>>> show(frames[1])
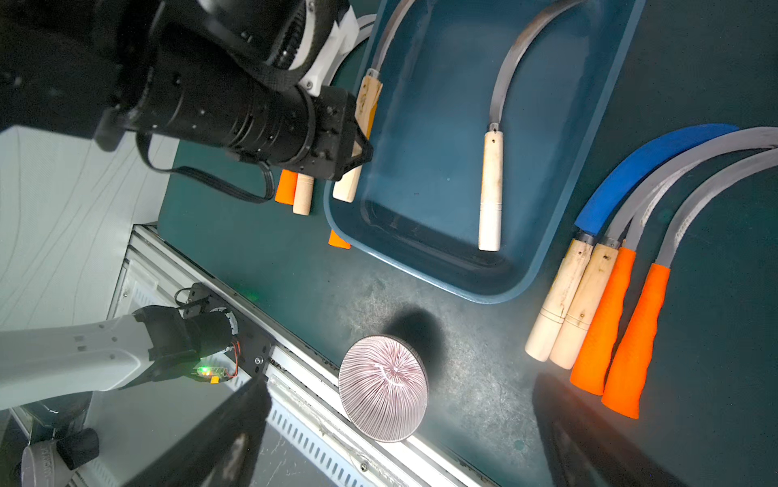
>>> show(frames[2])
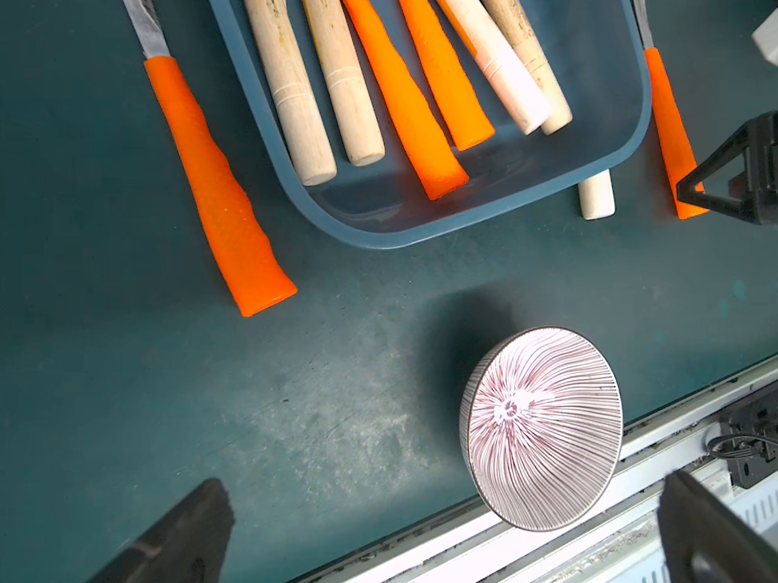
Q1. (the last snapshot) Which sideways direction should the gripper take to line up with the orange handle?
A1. left

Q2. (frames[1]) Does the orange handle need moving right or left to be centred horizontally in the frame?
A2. left

